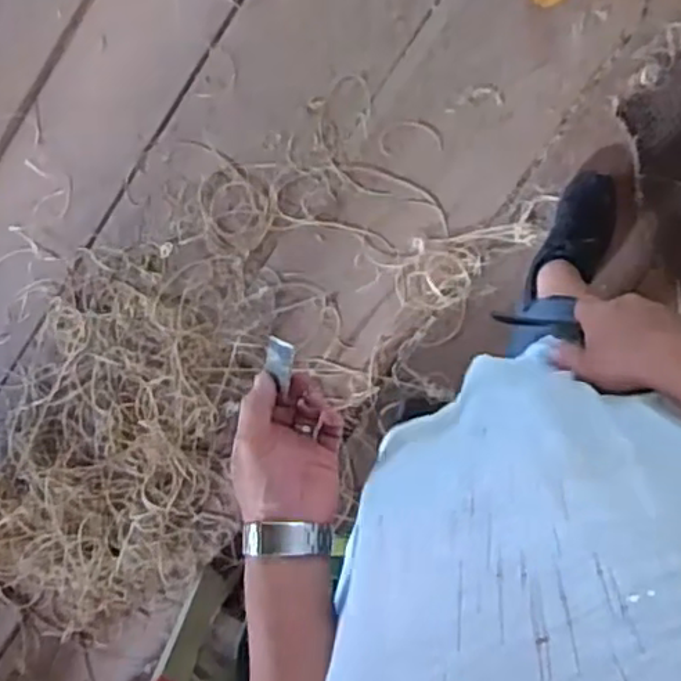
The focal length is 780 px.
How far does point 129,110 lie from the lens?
1433mm

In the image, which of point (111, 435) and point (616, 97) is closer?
point (616, 97)

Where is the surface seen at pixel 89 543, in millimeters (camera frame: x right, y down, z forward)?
(-470, 379, 1442)

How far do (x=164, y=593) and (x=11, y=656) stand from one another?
370 millimetres

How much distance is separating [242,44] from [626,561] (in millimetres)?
1275

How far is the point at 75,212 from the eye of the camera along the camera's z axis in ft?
4.826

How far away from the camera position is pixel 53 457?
1.490 metres

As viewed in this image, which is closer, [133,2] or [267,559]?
[267,559]

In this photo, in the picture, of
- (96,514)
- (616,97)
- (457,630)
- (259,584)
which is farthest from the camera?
(96,514)

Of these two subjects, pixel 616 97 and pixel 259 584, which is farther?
pixel 616 97

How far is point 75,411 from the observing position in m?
1.482

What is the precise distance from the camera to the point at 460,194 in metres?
1.372

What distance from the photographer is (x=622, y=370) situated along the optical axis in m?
0.620

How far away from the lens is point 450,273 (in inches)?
54.36

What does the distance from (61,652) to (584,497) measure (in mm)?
1433

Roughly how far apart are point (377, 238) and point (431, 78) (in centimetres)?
29.1

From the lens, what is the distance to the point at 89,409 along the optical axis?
4.847ft

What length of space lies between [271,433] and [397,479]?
114 millimetres

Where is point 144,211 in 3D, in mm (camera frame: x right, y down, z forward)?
(-368, -243, 1443)

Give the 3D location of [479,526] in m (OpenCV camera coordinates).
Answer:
(0.073, 0.098, 0.419)

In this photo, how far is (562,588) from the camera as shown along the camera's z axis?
34.0 cm

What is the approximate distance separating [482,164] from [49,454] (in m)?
0.975

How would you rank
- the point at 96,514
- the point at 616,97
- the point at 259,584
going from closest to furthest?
1. the point at 259,584
2. the point at 616,97
3. the point at 96,514
